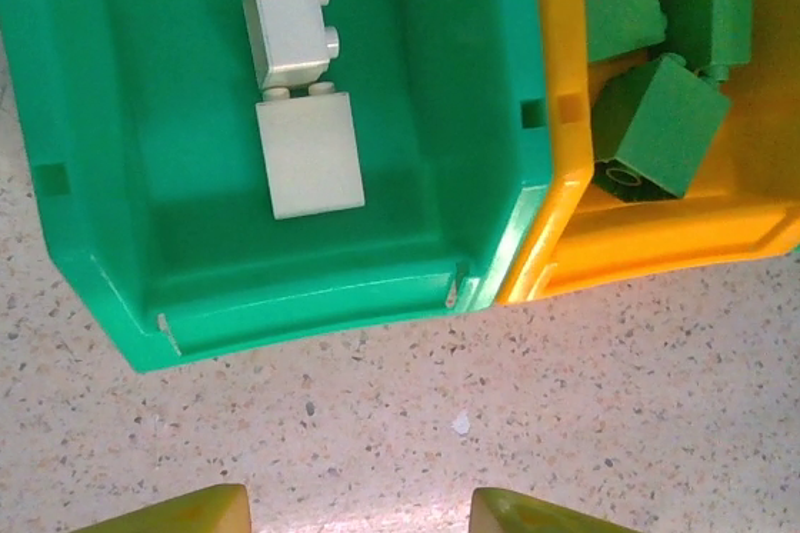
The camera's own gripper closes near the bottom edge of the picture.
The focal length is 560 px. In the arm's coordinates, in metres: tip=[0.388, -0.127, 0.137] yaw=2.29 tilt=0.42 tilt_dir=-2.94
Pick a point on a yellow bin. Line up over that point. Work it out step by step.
Yellow bin: at (743, 212)
Going straight down, the gripper lands at: (292, 366)
Gap right in the picture: about 0.151 m
Gap up in the picture: about 0.057 m
Picture right, in the arm's axes = (cos(yaw), sin(yaw)) = (cos(2.29), sin(2.29)) = (-0.659, 0.752)
Picture up, in the arm's axes = (-sin(yaw), cos(yaw)) = (-0.752, -0.659)
Move = gap right * picture right + gap up * picture up = 0.151 * (-0.659, 0.752) + 0.057 * (-0.752, -0.659) = (-0.142, 0.076) m
New position = tip + move = (0.388, -0.127) + (-0.142, 0.076) = (0.246, -0.051) m
Distance to move = sqrt((-0.142)^2 + 0.076^2) = 0.161 m
Lined up before moving (within 0.02 m)? 0.161 >= 0.02, so no
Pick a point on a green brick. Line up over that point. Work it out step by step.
Green brick: at (657, 113)
Going straight down, the gripper lands at: (292, 366)
Gap right in the picture: about 0.122 m
Gap up in the picture: about 0.090 m
Picture right, in the arm's axes = (cos(yaw), sin(yaw)) = (cos(2.29), sin(2.29)) = (-0.659, 0.752)
Picture up, in the arm's axes = (-sin(yaw), cos(yaw)) = (-0.752, -0.659)
Move = gap right * picture right + gap up * picture up = 0.122 * (-0.659, 0.752) + 0.090 * (-0.752, -0.659) = (-0.148, 0.032) m
New position = tip + move = (0.388, -0.127) + (-0.148, 0.032) = (0.240, -0.095) m
Distance to move = sqrt((-0.148)^2 + 0.032^2) = 0.151 m
Lined up before moving (within 0.02 m)? 0.151 >= 0.02, so no
